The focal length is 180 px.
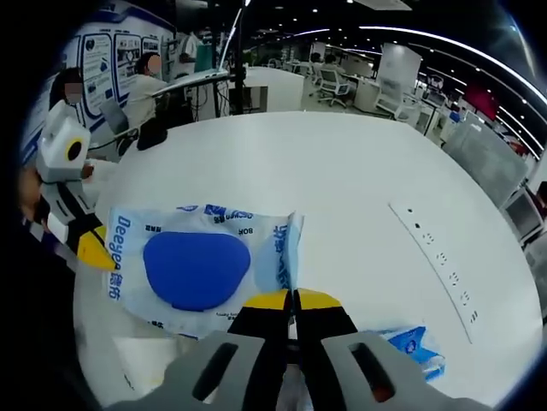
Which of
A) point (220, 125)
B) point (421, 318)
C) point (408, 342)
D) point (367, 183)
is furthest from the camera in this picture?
point (220, 125)

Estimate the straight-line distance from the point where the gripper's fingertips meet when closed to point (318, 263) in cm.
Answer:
8.0

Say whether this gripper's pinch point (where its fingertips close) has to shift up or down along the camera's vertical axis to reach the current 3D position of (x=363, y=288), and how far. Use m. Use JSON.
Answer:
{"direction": "down", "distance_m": 0.037}

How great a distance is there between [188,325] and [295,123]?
51.6cm

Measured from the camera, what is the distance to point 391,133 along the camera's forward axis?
561mm

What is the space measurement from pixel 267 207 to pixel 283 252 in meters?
0.11

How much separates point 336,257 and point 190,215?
0.17m

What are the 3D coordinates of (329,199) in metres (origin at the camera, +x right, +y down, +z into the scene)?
(0.062, -0.015, 0.278)

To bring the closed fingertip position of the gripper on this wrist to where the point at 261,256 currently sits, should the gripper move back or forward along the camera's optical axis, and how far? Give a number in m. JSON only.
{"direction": "forward", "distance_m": 0.027}

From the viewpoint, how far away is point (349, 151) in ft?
1.31

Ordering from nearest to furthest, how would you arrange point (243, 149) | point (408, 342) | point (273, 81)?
point (408, 342) < point (243, 149) < point (273, 81)

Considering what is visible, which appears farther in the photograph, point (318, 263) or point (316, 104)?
point (316, 104)

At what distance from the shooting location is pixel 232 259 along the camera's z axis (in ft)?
0.48

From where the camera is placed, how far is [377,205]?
0.28m

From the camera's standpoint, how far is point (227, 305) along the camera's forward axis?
4.94 inches

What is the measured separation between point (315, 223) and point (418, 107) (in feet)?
12.57

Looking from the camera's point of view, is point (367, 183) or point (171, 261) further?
point (367, 183)

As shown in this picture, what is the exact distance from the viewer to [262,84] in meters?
1.60

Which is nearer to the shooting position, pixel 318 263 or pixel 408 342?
pixel 408 342

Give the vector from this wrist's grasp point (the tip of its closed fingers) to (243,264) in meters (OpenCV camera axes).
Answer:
(-0.051, -0.009, 0.019)

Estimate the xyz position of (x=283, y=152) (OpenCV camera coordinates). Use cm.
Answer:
(-1.3, -11.6, 36.0)

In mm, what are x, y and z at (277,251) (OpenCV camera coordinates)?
(-11, 37, 157)

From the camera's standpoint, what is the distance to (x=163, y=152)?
13.52 inches

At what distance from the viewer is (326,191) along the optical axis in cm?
29.0

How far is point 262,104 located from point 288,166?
1934 millimetres

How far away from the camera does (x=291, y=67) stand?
13.821 ft

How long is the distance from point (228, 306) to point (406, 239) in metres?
0.26
